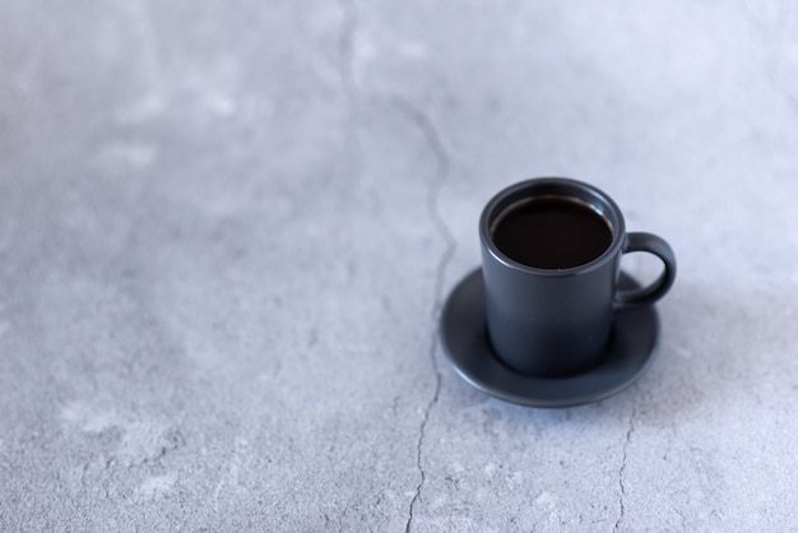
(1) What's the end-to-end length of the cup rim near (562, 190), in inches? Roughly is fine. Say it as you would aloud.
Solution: Three inches
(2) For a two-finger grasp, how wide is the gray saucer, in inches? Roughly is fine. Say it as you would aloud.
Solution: Four inches
